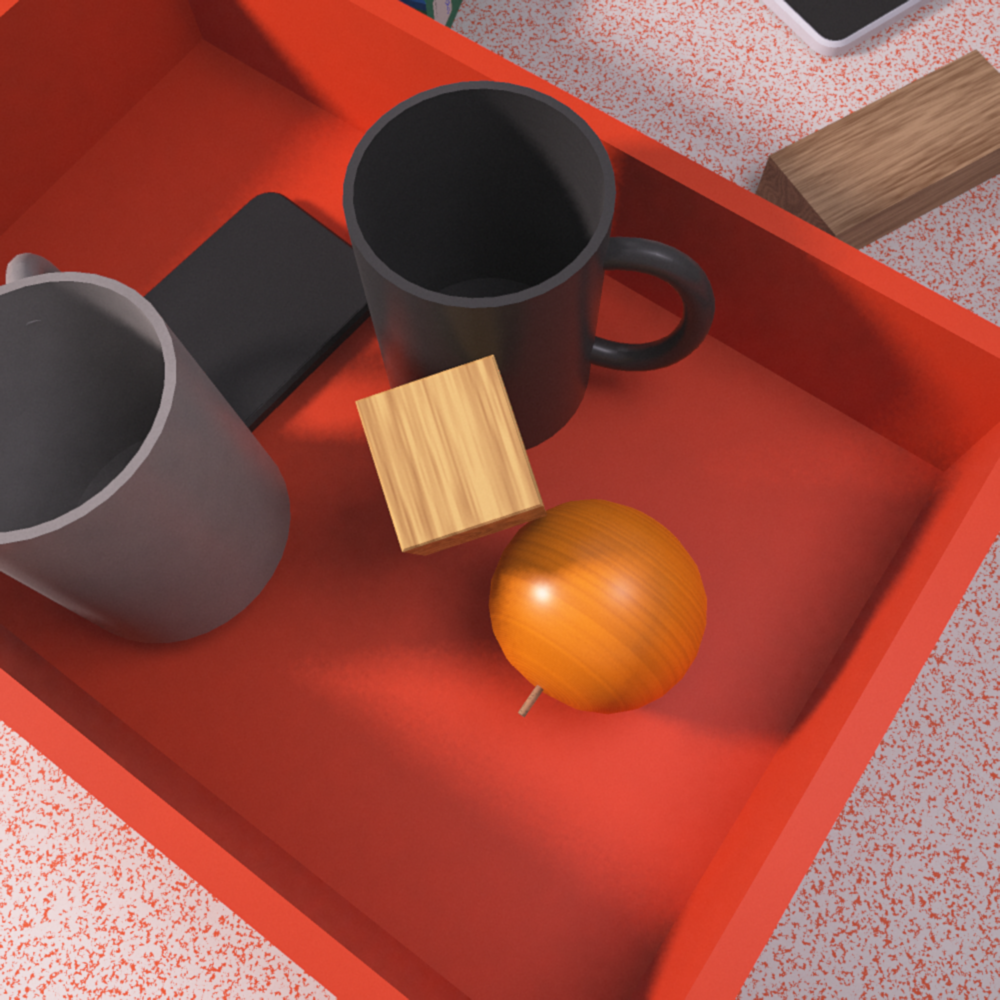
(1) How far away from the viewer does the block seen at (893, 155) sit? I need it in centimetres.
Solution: 38.1 centimeters
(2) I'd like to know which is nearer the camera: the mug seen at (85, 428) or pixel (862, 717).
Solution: Pixel (862, 717)
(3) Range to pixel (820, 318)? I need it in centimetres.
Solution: 33.0 centimeters
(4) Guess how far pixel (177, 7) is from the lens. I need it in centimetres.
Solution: 41.3 centimeters
